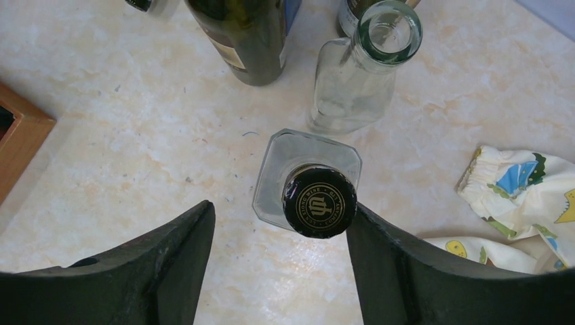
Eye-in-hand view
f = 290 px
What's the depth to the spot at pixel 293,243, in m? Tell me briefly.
0.390 m or so.
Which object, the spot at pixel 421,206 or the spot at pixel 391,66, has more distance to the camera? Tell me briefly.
The spot at pixel 421,206, I'd say.
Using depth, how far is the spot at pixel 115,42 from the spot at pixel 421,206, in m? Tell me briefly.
Straight line: 0.462 m.
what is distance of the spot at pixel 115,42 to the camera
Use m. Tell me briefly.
I'd estimate 0.387 m.
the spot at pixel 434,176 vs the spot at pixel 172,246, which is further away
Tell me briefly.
The spot at pixel 434,176 is the farther one.
